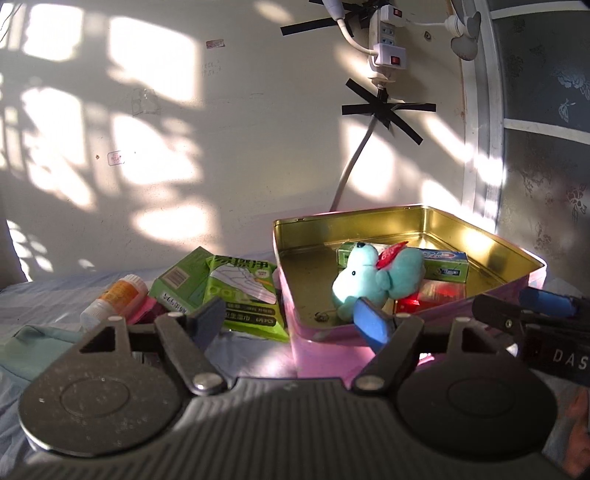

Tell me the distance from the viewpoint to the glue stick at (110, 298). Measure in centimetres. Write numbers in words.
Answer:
Twenty-eight centimetres
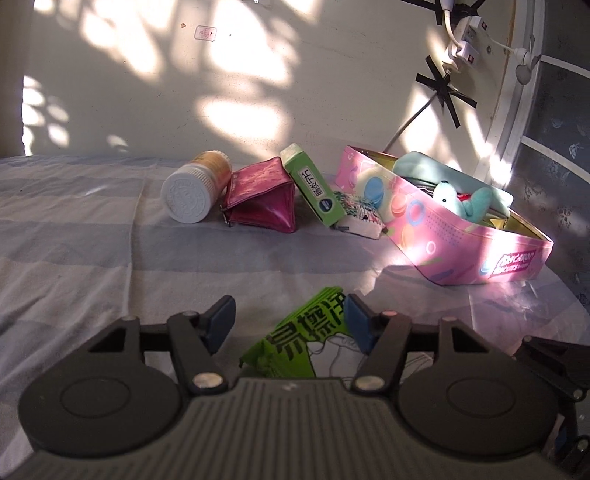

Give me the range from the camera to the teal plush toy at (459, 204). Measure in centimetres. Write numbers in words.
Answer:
Thirty centimetres
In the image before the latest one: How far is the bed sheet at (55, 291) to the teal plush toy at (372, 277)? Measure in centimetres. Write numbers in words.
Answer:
Fifty-four centimetres
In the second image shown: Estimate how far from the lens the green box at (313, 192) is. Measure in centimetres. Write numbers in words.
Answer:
Twenty-six centimetres
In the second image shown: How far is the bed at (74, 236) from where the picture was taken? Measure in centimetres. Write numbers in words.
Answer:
Eighteen centimetres
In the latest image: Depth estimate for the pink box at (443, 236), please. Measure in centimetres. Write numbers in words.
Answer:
Twenty-three centimetres
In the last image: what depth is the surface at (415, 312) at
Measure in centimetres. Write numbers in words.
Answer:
Twenty centimetres
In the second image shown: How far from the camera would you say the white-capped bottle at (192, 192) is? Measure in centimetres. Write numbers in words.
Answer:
Twenty-three centimetres
